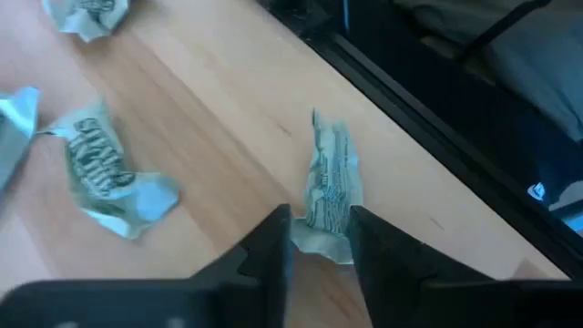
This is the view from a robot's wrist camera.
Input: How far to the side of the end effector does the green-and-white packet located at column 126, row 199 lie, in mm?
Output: 66 left
